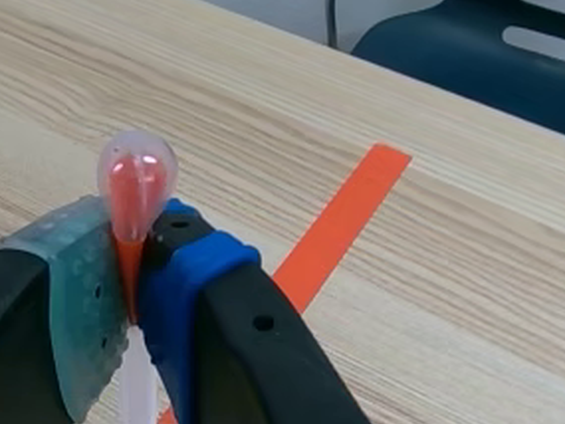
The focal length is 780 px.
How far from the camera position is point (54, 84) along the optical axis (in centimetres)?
40.7

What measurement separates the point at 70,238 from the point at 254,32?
369 mm

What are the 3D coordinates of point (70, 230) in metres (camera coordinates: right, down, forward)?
(-0.030, 0.003, 0.108)

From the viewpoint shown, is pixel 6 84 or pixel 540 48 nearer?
pixel 6 84

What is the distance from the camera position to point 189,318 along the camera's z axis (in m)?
0.101

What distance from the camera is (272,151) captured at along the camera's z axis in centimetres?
38.6

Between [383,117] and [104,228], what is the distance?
1.026 feet

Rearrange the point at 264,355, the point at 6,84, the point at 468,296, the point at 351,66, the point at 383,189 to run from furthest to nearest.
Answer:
1. the point at 351,66
2. the point at 6,84
3. the point at 383,189
4. the point at 468,296
5. the point at 264,355

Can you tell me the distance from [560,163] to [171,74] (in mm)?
206

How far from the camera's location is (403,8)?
3.646ft

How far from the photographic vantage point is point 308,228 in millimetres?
352

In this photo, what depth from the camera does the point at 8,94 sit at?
1.305 feet

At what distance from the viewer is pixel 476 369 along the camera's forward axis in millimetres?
311

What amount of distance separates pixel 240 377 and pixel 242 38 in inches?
15.26

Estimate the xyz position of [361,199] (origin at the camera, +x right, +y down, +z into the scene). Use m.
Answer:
(0.036, -0.006, 0.369)

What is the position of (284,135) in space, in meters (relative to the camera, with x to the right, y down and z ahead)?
(0.000, -0.039, 0.396)

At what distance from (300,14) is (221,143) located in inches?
31.33

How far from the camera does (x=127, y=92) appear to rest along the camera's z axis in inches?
16.03

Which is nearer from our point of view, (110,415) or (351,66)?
(110,415)

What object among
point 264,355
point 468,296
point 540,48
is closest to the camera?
point 264,355

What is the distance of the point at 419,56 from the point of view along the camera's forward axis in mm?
965

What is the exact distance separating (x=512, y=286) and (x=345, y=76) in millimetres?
155

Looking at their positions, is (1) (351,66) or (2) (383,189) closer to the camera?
(2) (383,189)
